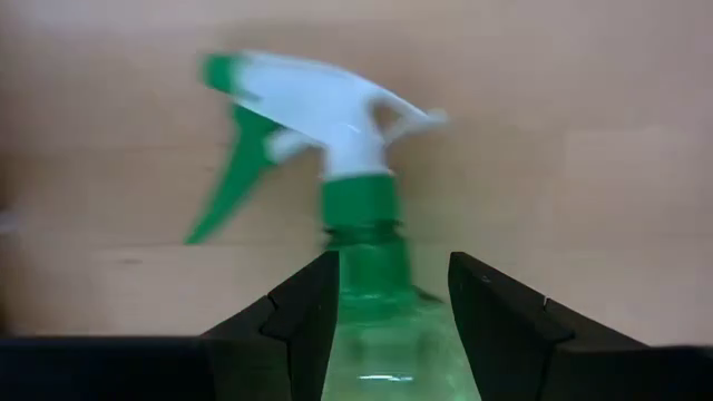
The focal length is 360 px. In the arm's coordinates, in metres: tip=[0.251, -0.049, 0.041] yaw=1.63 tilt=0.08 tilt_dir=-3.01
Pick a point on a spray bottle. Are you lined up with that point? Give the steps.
Spray bottle: at (305, 101)
Spot straight below the gripper: (391, 255)
Error right in the picture ≈ -0.028 m
Error up in the picture ≈ 0.049 m
Picture right, in the arm's axes = (cos(yaw), sin(yaw)) = (cos(1.63), sin(1.63)) = (-0.059, 0.998)
Picture up, in the arm's axes = (-sin(yaw), cos(yaw)) = (-0.998, -0.059)
Move = error right × picture right + error up × picture up = -0.028 × (-0.059, 0.998) + 0.049 × (-0.998, -0.059) = (-0.047, -0.031) m
Goal = tip + move = (0.251, -0.049) + (-0.047, -0.031) = (0.204, -0.080) m
Distance to move = √((-0.047)² + (-0.031)²) = 0.056 m
Lined up (within 0.02 m)? 0.056 ≥ 0.02, so no
